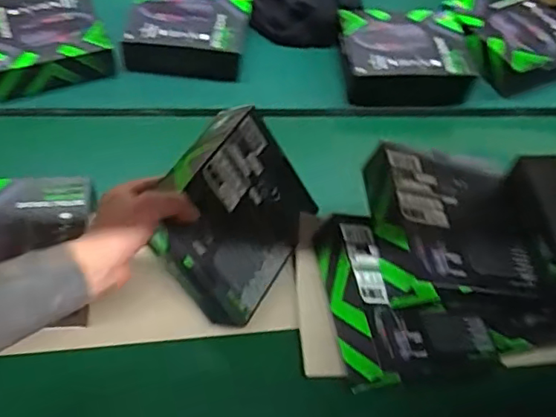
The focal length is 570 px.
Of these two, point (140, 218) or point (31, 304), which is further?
point (140, 218)

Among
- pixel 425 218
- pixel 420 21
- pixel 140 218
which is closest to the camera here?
pixel 140 218

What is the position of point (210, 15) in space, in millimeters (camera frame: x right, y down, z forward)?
(-104, -297, 874)

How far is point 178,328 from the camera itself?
0.64 meters

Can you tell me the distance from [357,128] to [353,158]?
47mm

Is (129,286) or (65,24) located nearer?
(129,286)

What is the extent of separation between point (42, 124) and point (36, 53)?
0.10 meters

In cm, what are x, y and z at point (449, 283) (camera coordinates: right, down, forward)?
(16.5, 7.3, 56.8)

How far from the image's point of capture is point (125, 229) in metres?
0.48

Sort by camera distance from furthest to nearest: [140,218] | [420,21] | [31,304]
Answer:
[420,21], [140,218], [31,304]

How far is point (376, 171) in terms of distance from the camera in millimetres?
655

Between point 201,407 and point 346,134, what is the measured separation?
0.46 meters

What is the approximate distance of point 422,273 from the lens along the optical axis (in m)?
0.57

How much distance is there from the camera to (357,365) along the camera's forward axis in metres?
0.57

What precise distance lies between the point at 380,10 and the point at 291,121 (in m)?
0.23

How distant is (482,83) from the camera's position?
0.86m

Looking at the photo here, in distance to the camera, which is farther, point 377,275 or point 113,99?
point 113,99

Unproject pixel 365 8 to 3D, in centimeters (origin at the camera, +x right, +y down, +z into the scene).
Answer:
(13.7, -31.7, 92.5)

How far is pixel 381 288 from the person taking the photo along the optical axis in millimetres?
600

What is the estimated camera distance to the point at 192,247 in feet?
1.77

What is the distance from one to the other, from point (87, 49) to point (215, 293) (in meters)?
0.46

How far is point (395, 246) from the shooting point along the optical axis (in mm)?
594

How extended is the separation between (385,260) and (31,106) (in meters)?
0.55
